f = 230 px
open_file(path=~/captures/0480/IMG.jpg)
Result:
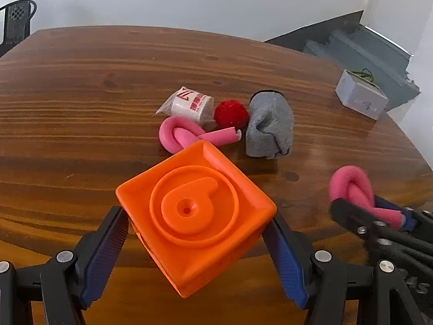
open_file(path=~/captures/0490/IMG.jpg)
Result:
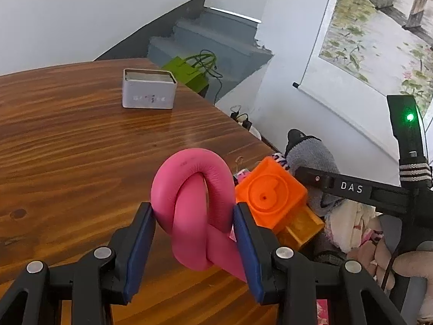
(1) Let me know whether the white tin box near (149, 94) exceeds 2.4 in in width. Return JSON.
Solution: {"estimate": true}
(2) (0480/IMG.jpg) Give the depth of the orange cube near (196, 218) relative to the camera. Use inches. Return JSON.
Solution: {"estimate_in": 3.5}
